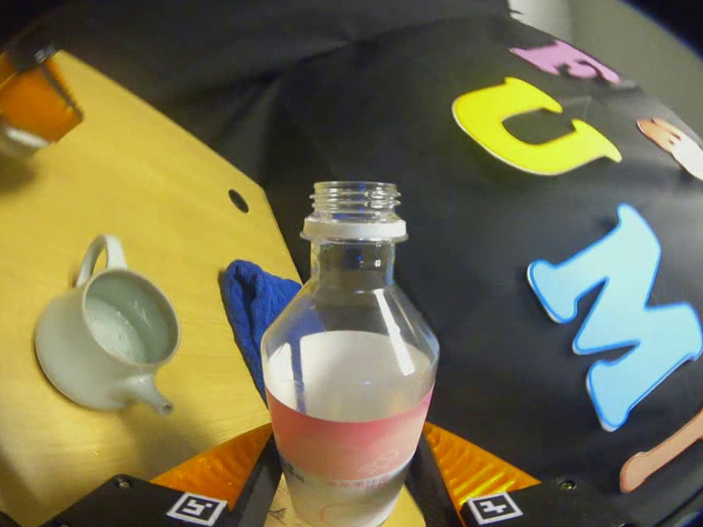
pixel (476, 435) camera range (centimeters)	37.5
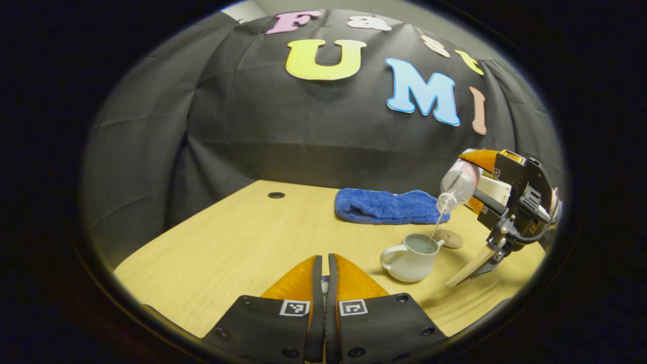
pixel (442, 255) camera range (centimeters)	24.7
